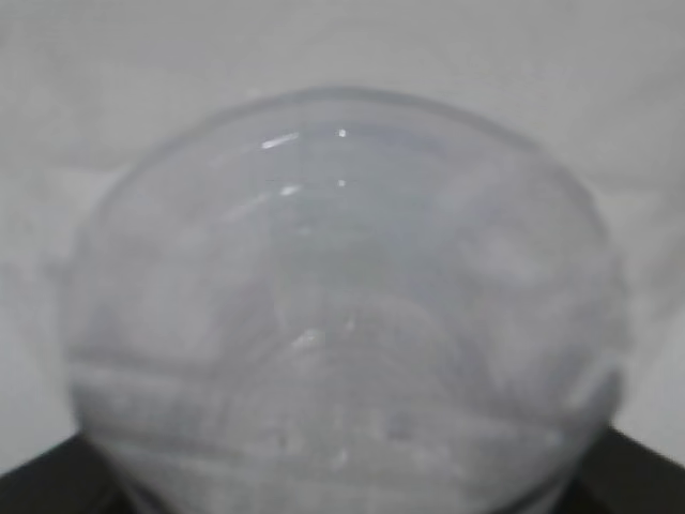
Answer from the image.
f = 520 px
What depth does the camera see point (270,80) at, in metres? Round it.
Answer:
0.30 metres
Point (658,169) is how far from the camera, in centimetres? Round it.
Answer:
35 centimetres
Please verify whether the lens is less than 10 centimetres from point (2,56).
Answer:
No
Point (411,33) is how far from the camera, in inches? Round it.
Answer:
11 inches
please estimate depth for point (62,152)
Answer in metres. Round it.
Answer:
0.33 metres
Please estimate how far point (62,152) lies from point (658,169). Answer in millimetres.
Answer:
387 millimetres
